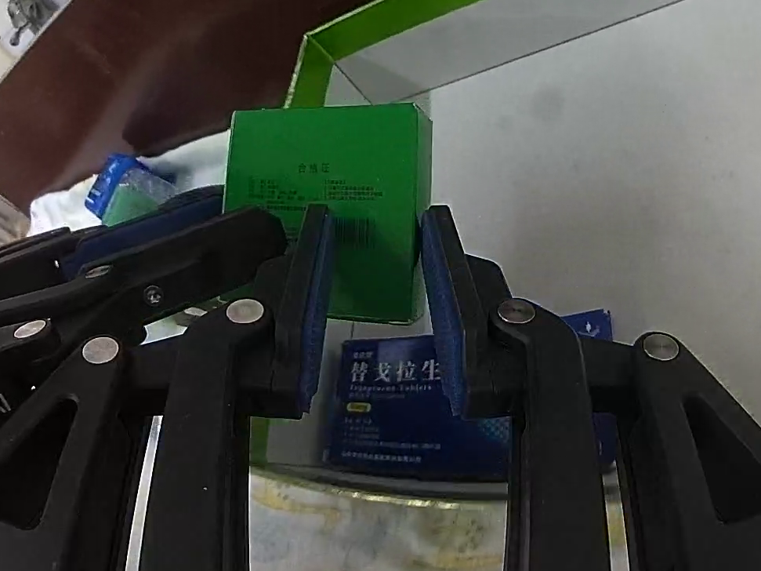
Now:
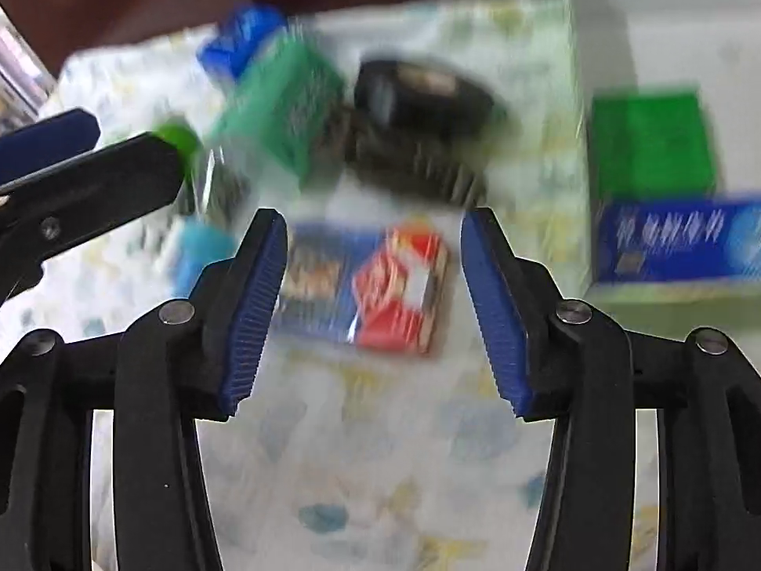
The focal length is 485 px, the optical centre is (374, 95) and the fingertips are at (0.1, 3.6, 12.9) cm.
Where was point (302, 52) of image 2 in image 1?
[137, 196]
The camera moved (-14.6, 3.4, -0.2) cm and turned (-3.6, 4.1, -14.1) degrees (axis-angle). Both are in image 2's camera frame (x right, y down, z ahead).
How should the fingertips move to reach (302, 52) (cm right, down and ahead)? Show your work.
Match in image 1: (137, 196)
Lens distortion: too large to triangulate
Depth by eye: about 27.5 cm
Right of the camera = (x - centre x) * depth / focal length = (302 - 374) * 27.5 / 485 = -4.1 cm
Down from the camera = (y - centre y) * depth / focal length = (52 - 95) * 27.5 / 485 = -2.4 cm
Offset = (right, down, depth) - fingertips = (-4.1, -2.4, 27.5) - (0.1, 3.6, 12.9) = (-4.2, -6.0, 14.6) cm
Would closing now pinch that exact spot? no
